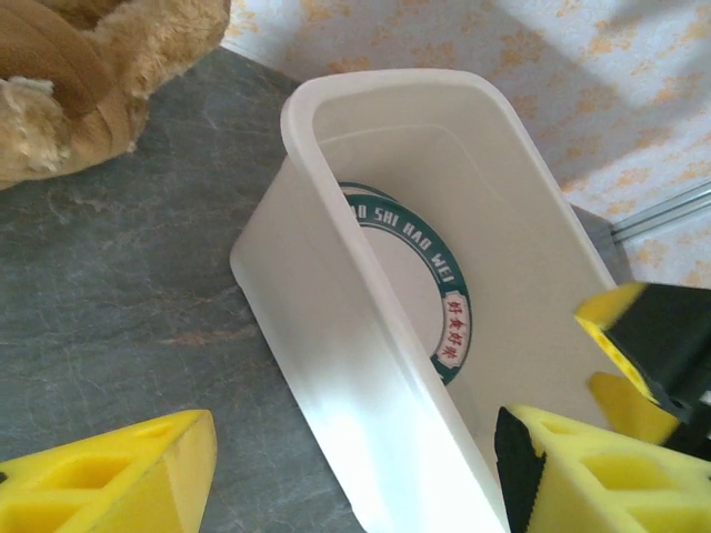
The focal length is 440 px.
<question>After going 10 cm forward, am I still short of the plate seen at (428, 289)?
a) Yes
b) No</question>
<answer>a</answer>
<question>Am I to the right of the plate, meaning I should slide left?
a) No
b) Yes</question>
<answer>a</answer>
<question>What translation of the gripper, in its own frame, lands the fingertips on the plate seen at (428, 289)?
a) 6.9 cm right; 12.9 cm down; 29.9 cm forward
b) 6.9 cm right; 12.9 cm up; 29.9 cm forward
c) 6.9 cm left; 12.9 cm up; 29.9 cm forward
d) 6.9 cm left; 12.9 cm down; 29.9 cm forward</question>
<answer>a</answer>
